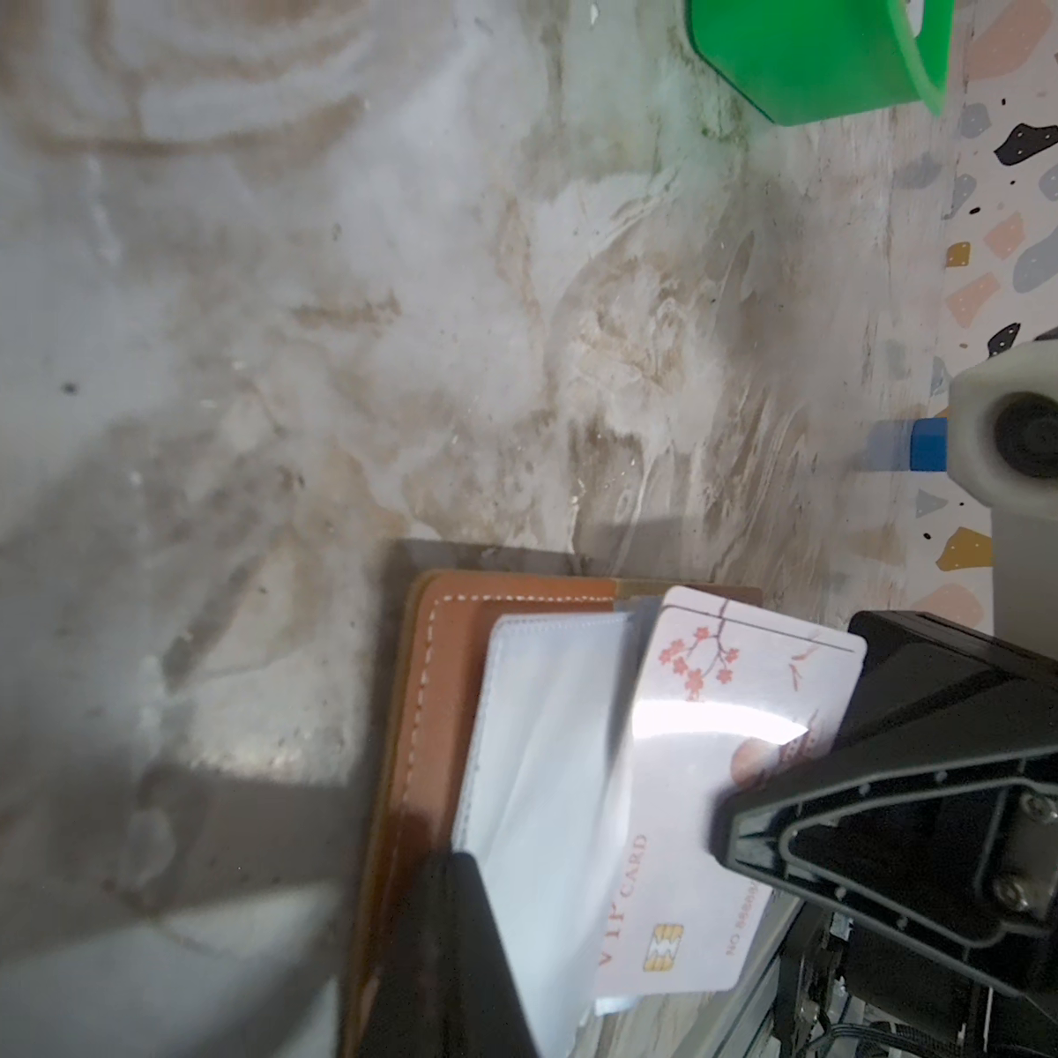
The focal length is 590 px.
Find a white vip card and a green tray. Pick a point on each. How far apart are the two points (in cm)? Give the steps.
White vip card: at (744, 685), depth ≈ 13.1 cm
Green tray: at (820, 60), depth ≈ 14.2 cm
Gap across the image ≈ 14.0 cm
Depth gap = 14.2 − 13.1 = 1.1 cm
Total distance = √(gap across the image² + depth gap²) = √(14.0² + 1.1²) = 14.0 cm
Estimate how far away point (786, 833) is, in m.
0.14
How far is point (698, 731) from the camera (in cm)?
13.0
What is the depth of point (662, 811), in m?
0.13
